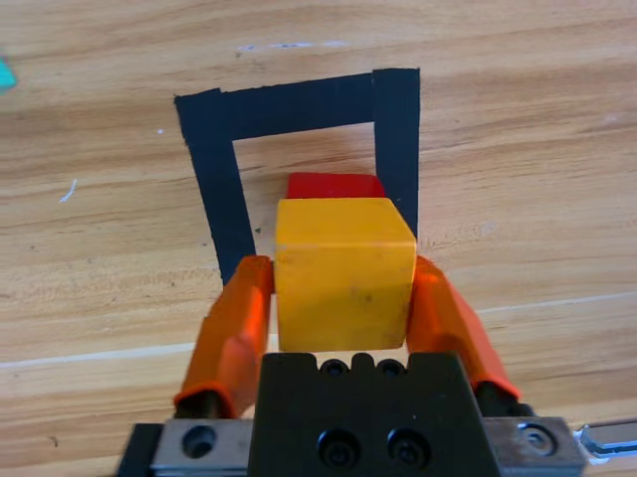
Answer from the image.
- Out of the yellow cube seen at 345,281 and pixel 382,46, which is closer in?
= yellow cube seen at 345,281
